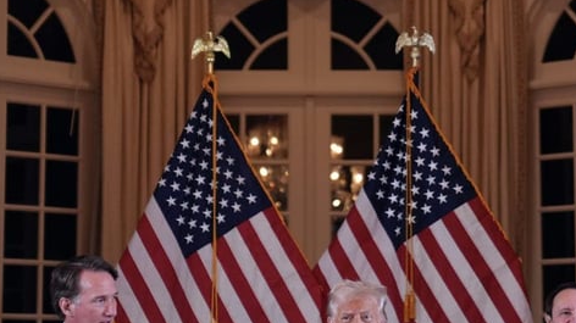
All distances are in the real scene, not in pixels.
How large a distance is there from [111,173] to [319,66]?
1474 mm

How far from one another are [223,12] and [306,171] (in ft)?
3.59

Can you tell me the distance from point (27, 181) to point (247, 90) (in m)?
1.42

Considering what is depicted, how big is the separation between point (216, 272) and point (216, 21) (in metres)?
2.23

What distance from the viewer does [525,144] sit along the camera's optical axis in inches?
340

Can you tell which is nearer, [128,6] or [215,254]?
[215,254]

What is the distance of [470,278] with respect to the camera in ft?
23.8

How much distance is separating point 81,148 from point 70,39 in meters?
0.66

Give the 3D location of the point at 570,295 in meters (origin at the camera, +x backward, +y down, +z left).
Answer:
(-5.12, 0.47, -0.98)

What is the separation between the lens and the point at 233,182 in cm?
748

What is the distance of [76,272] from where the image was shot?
525 cm

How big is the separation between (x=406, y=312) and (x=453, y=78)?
1954 mm

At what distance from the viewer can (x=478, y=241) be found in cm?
730

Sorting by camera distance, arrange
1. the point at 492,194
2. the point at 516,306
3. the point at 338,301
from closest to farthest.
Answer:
the point at 338,301 < the point at 516,306 < the point at 492,194

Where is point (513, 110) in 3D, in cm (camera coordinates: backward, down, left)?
(-865, -30, -132)

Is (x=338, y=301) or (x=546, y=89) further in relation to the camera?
(x=546, y=89)

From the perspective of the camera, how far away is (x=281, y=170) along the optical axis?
905 cm

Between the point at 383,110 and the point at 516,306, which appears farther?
the point at 383,110

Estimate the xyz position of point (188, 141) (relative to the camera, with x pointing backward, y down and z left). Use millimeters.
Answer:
(-7535, -99, 504)

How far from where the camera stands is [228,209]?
24.4ft

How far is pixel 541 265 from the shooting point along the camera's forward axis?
28.6 feet

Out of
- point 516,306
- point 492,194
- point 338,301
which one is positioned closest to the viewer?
point 338,301

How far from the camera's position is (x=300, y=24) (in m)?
9.11
